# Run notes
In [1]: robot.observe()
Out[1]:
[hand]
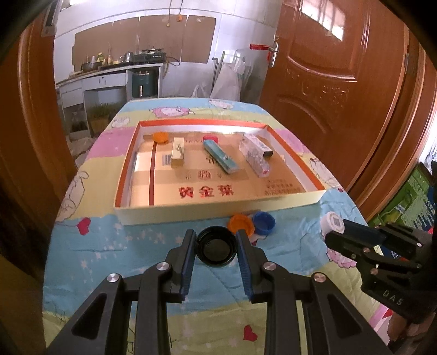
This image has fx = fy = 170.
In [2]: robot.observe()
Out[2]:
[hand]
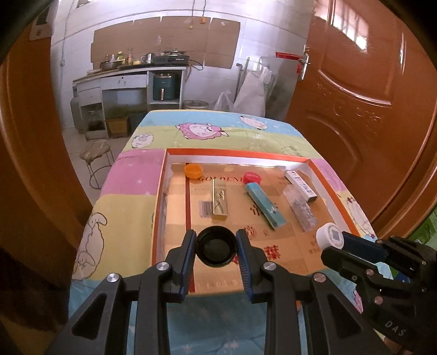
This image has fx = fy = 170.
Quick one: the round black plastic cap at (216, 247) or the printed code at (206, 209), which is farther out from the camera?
That's the printed code.
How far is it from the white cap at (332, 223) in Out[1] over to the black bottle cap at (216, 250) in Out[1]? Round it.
roughly 12 cm
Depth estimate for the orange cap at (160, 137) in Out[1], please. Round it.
Roughly 30 cm from the viewpoint.
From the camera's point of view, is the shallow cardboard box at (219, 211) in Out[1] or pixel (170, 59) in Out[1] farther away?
It would be pixel (170, 59) in Out[1].
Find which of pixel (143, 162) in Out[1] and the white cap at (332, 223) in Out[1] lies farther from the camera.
Pixel (143, 162) in Out[1] lies farther out.
